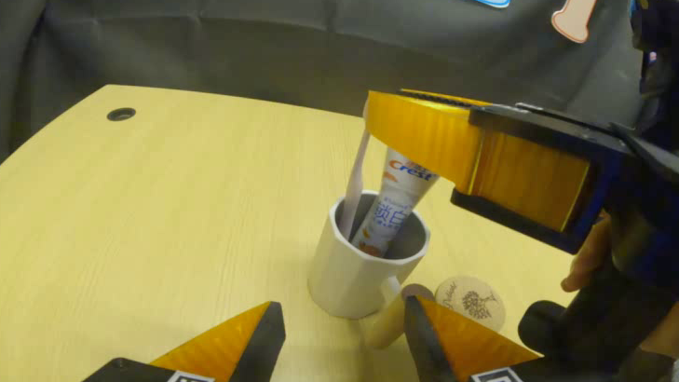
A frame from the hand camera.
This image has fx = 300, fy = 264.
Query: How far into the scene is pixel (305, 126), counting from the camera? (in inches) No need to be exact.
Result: Somewhere near 22 in.
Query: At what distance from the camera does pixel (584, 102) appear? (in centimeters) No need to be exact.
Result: 52 cm.
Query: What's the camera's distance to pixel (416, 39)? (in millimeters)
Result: Looks like 543 mm.
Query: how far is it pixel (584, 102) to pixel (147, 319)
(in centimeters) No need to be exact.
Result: I get 92 cm.
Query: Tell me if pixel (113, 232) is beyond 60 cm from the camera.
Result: no
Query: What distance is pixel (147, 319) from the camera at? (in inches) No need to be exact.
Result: Somewhere near 8 in.
